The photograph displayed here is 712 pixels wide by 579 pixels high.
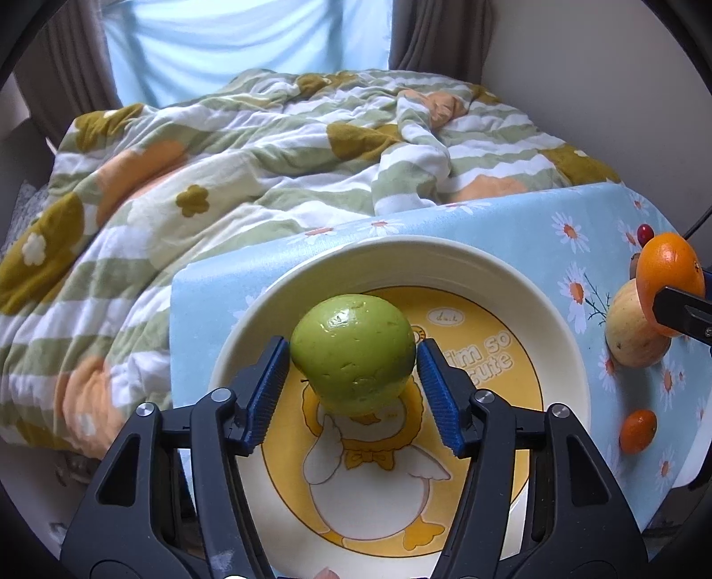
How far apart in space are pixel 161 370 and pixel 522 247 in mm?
427

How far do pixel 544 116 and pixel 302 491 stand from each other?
1278 millimetres

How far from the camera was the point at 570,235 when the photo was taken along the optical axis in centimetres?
21.1

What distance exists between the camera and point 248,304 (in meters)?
0.169

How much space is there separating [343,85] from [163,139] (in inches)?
23.26

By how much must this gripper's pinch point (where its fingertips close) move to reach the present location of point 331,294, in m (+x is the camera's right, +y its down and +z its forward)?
(-0.012, -0.023, 0.018)

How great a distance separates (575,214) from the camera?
9.05 inches

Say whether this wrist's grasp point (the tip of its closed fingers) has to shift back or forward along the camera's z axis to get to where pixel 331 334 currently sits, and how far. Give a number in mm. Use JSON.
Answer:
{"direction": "back", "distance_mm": 36}

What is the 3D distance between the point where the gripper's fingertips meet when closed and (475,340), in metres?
0.076

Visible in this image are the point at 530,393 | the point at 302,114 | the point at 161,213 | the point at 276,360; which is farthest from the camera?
the point at 302,114

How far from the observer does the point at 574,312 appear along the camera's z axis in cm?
16.7

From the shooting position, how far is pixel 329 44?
37.67 inches

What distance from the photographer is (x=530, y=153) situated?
0.559 metres

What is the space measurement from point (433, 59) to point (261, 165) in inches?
43.78

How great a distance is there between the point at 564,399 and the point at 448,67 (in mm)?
1476

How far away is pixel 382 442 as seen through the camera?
0.393 ft

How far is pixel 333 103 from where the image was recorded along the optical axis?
71.8cm

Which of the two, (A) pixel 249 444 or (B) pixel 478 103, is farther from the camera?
(B) pixel 478 103

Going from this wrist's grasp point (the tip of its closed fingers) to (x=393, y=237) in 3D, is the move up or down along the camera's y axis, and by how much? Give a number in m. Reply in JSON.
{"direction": "up", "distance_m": 0.054}

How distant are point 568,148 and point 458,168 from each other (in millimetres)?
381

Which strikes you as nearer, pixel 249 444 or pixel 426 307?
pixel 249 444

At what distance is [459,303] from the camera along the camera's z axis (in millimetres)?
162

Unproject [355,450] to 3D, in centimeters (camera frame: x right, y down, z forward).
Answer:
(0.1, 9.0, 11.7)

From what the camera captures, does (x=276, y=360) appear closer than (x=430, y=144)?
Yes

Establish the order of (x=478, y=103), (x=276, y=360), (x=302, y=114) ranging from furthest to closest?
(x=478, y=103) > (x=302, y=114) > (x=276, y=360)

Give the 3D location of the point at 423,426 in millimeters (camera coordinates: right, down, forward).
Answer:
(36, 81, 124)

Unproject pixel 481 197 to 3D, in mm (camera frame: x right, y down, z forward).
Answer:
(235, -139, 456)
